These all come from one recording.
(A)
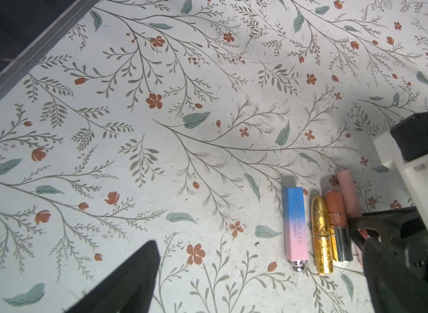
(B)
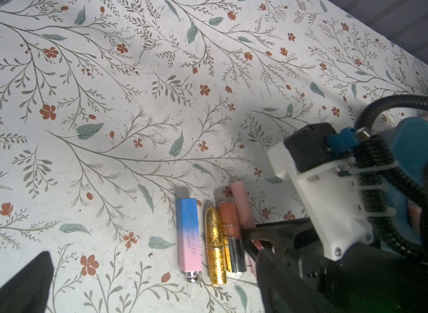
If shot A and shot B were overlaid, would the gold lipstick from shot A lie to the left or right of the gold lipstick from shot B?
Right

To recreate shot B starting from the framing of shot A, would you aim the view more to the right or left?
Right

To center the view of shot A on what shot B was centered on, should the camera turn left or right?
Right

